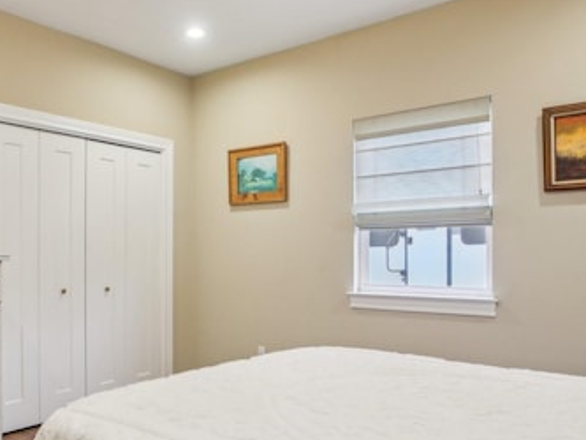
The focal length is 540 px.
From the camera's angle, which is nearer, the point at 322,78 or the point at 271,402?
the point at 271,402

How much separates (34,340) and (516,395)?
111 inches

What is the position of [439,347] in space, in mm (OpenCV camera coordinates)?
(851, 771, 3318)

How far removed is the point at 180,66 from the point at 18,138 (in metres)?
1.48

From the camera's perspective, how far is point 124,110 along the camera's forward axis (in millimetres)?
3906

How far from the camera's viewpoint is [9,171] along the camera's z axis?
3.17 metres

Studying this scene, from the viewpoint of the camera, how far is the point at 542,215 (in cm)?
311

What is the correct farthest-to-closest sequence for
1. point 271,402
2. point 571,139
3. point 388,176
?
point 388,176 → point 571,139 → point 271,402

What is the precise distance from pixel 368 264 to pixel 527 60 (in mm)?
1457

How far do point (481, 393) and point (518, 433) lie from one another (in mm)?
363

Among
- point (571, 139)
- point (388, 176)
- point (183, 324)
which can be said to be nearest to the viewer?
point (571, 139)

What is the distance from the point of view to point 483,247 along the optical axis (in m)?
3.33

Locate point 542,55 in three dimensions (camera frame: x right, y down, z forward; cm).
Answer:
(130, -86, 317)

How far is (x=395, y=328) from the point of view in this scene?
11.4 ft

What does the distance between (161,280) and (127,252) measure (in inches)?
15.1

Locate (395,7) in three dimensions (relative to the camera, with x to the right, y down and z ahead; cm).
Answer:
(58, -126, 348)

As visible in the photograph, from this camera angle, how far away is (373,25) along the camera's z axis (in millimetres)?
3682

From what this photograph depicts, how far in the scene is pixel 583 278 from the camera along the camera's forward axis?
9.77 feet

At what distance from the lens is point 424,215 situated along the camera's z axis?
11.3 ft

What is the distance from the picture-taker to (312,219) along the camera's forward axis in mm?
3833

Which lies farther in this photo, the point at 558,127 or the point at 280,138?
the point at 280,138

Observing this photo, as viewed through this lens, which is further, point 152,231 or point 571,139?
point 152,231

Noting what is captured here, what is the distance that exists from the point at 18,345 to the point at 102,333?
2.16ft
